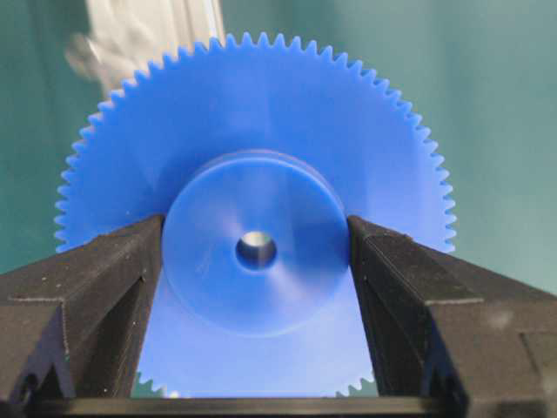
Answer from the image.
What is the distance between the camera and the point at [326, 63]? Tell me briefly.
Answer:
Looking through the camera, the point at [326, 63] is about 15.7 cm away.
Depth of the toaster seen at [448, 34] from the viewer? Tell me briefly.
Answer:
I can't answer that: there isn't a toaster in the photo.
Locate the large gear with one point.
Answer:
[260, 157]
